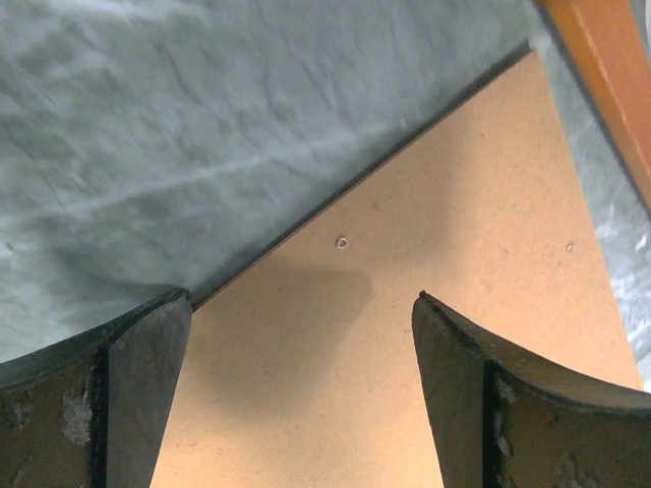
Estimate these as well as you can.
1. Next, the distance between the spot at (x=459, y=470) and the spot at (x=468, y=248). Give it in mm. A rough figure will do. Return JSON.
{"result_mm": 103}
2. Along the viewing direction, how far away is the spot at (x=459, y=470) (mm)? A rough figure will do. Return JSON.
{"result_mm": 100}
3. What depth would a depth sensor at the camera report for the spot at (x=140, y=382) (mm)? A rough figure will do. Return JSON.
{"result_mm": 107}
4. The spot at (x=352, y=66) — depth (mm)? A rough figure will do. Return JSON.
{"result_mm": 134}
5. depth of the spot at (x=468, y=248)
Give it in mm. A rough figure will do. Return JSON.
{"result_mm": 185}
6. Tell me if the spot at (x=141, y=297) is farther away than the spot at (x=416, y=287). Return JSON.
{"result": false}
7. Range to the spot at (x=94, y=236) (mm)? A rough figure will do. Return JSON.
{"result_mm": 125}
